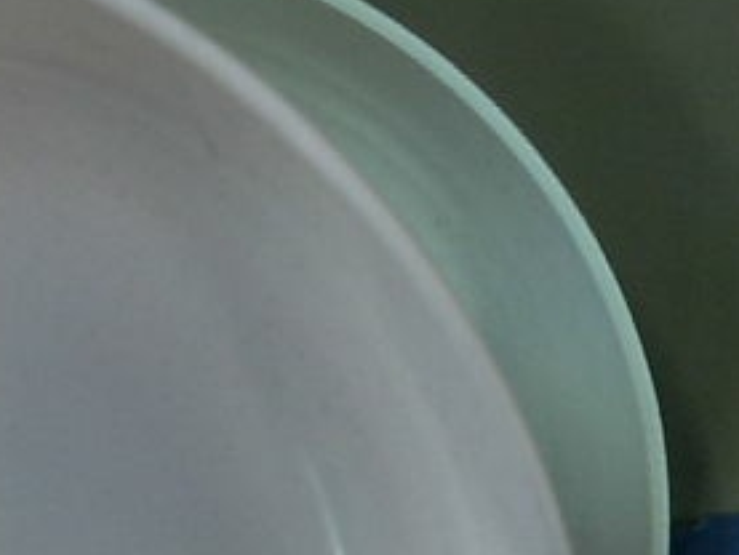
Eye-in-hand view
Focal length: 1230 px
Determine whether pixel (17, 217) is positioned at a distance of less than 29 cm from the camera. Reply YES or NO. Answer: YES
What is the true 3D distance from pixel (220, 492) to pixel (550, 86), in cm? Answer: 9.1 cm
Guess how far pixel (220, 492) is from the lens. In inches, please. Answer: 7.8 in
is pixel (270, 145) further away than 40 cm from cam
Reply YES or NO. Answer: NO
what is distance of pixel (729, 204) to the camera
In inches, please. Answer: 8.6 in
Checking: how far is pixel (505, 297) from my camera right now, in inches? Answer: 8.3 in
